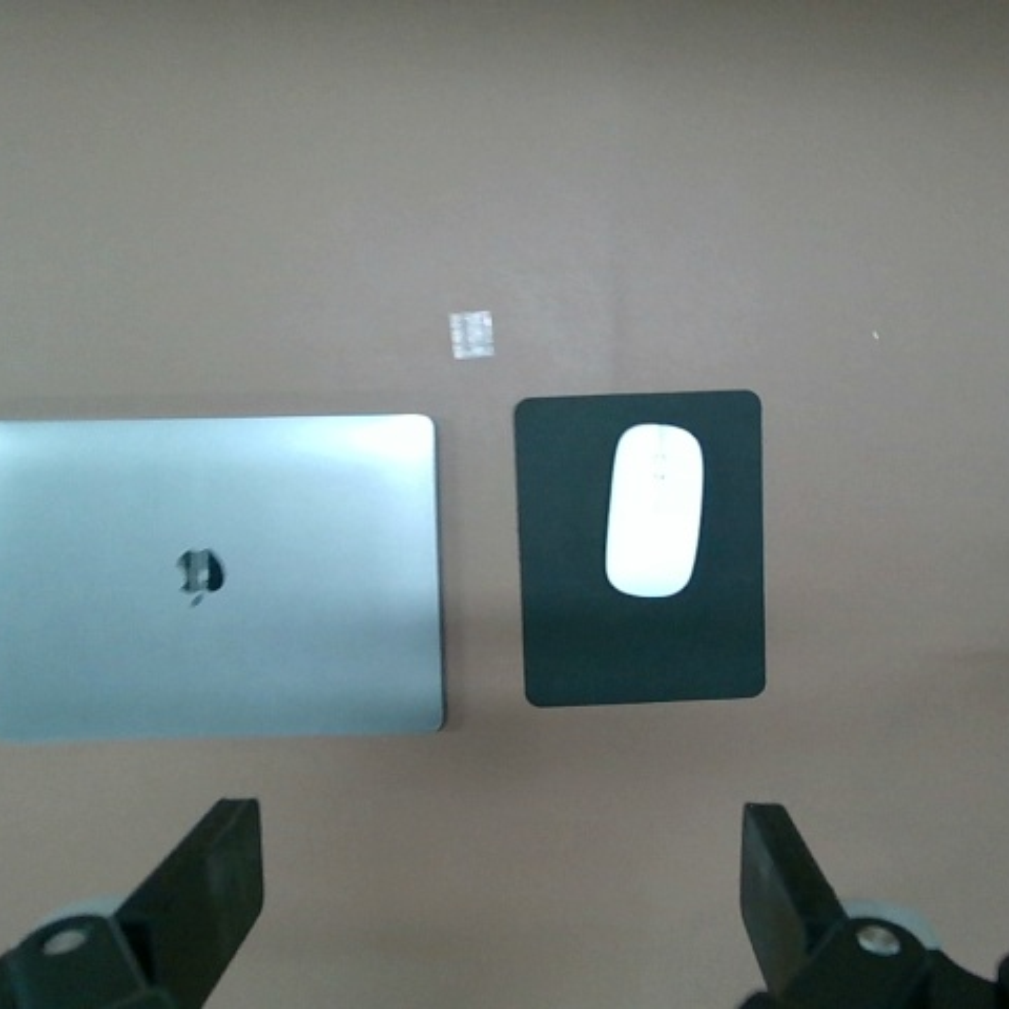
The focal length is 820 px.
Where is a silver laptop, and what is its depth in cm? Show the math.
Pixel: (219, 577)
Opposite edges: (199, 419), (206, 734)
Size in pixels = √((206 - 199)² + (734 - 419)²) = 315 px
Actual size ≈ 20.8 cm
Distance from the camera = focal length × actual size / size in pixels = 820 × 20.8 / 315 = 54.1 cm
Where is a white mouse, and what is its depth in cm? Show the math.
Pixel: (659, 457)
Opposite edges: (646, 598), (664, 426)
Size in pixels = √((664 - 646)² + (598 - 426)²) = 173 px
Actual size ≈ 11.4 cm
Distance from the camera = focal length × actual size / size in pixels = 820 × 11.4 / 173 = 54.0 cm
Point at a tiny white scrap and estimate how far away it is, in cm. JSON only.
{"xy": [471, 326], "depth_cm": 52.7}
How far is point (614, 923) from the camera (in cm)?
56.6
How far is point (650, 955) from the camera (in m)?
0.57
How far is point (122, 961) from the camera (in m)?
0.10
